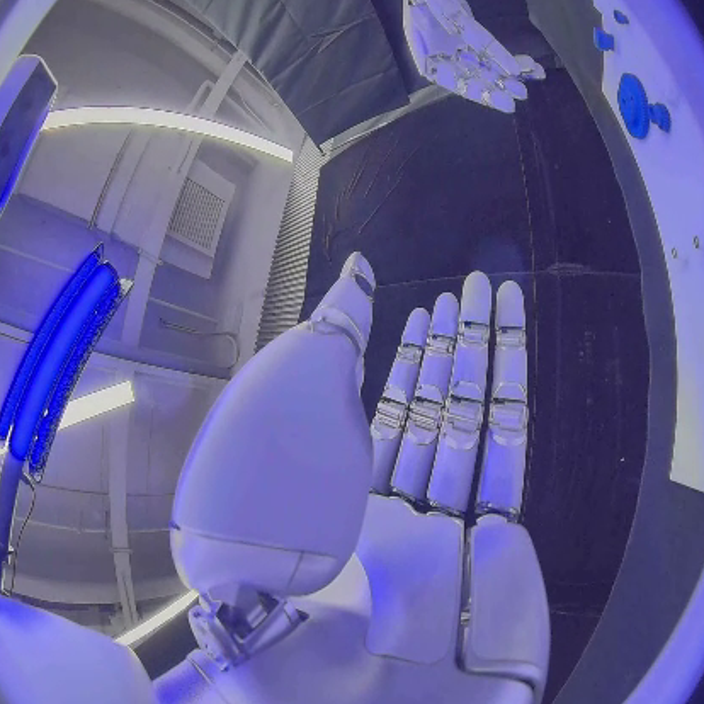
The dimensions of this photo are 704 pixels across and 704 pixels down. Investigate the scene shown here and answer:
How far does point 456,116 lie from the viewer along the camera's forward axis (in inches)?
28.39

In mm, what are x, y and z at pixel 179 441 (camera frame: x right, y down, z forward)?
(-1446, 598, 1546)

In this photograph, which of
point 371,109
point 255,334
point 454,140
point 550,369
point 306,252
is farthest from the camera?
point 255,334

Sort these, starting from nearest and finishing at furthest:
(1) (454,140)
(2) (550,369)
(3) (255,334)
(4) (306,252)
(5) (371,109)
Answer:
1. (2) (550,369)
2. (1) (454,140)
3. (5) (371,109)
4. (4) (306,252)
5. (3) (255,334)

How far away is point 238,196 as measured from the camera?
6.478ft

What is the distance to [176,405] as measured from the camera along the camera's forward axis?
152.8cm

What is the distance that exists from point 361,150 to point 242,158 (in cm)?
165.3

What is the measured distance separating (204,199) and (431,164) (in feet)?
6.505

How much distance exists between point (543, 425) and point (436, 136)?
3.079 feet

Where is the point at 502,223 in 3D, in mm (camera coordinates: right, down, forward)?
(479, -327, 604)

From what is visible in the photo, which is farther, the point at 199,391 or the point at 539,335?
the point at 199,391

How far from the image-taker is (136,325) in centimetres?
127.1

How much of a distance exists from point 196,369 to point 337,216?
5.086 feet

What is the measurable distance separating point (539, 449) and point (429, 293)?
1.693 ft

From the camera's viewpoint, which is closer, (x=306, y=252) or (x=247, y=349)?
(x=306, y=252)

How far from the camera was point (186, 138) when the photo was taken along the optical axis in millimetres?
1256

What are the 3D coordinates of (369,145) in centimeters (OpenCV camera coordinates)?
(10.0, -86.2, 102.2)

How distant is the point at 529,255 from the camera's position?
0.545m

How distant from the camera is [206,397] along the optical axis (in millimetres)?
1740

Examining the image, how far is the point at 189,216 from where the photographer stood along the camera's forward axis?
63.59 inches

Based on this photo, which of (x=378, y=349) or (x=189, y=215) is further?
(x=189, y=215)

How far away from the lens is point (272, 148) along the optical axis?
1485mm

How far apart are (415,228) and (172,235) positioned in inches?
76.44
